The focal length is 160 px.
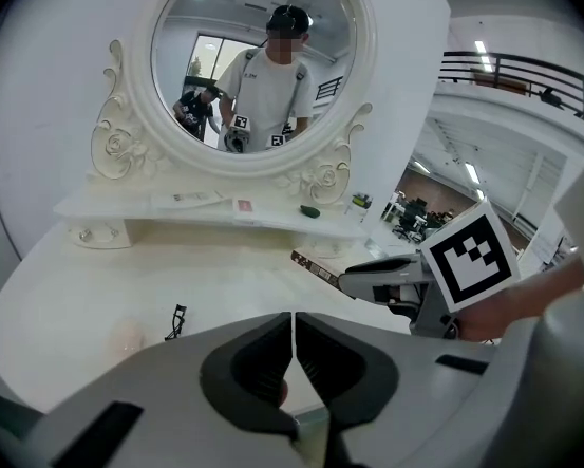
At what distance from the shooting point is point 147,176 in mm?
273

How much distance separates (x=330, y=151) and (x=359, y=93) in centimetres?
17.2

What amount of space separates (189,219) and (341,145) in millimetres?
390

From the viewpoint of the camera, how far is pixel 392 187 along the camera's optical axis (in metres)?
0.59

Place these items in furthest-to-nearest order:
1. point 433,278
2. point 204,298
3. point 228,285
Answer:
1. point 228,285
2. point 204,298
3. point 433,278

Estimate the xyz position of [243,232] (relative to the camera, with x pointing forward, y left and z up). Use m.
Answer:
(0.411, 0.128, 0.003)

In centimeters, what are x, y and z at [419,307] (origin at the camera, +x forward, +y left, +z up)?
(11.8, -12.0, -6.9)

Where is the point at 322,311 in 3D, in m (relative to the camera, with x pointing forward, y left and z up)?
(0.278, -0.057, -0.145)

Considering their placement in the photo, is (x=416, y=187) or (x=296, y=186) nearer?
(x=296, y=186)

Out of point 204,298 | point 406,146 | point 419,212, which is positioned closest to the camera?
point 204,298

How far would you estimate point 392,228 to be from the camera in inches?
177.82

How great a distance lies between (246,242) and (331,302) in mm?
239

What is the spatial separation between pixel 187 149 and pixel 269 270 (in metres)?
0.31

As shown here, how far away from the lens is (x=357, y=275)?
18.8 centimetres

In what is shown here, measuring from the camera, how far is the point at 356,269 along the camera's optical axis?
21.3 cm

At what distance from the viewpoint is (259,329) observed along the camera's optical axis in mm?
75

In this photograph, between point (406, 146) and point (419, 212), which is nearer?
point (406, 146)

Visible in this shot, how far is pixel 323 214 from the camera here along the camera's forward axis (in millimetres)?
441

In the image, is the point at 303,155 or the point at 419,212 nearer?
the point at 303,155

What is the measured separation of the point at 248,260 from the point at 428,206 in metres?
5.87

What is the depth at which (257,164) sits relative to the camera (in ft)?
1.11

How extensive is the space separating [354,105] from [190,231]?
1.679 feet

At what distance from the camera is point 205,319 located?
0.20 meters
